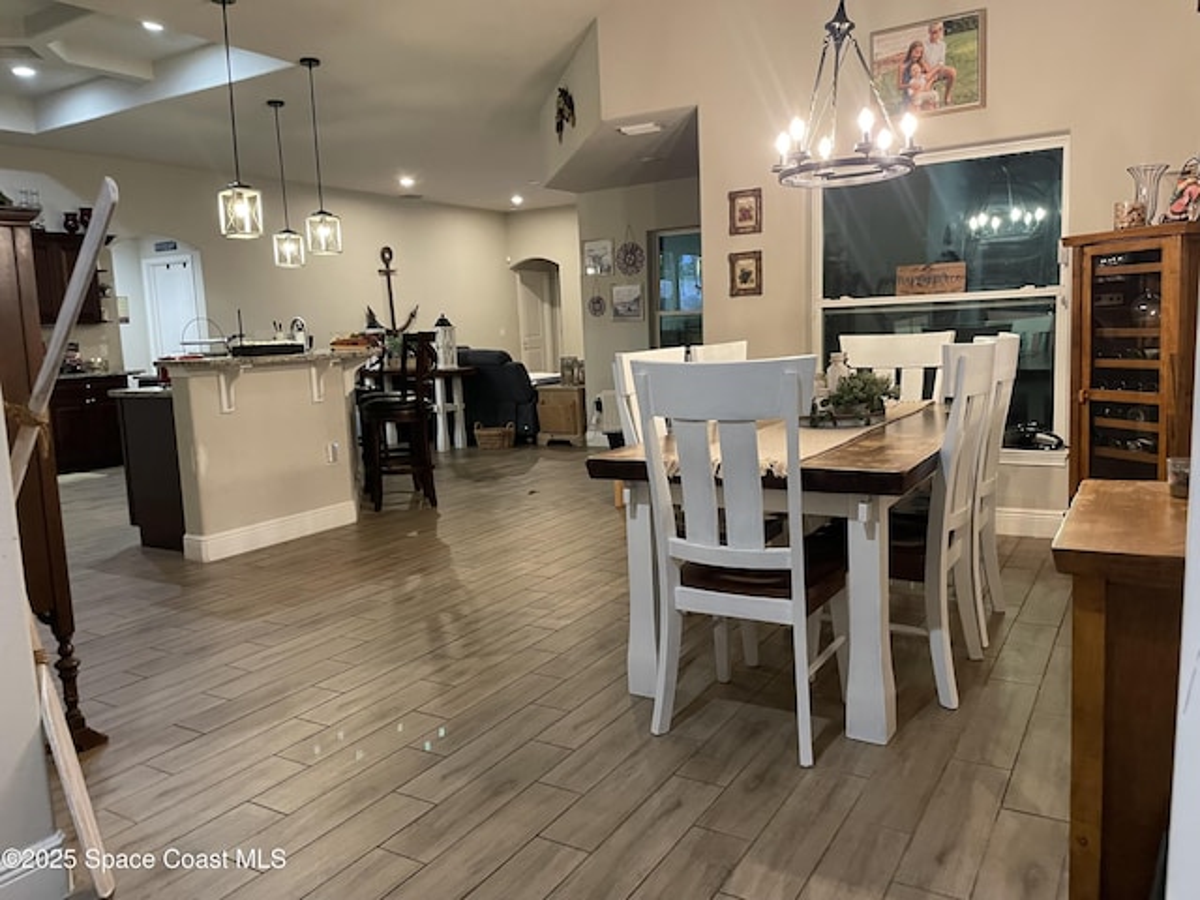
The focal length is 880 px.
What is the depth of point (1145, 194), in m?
3.911
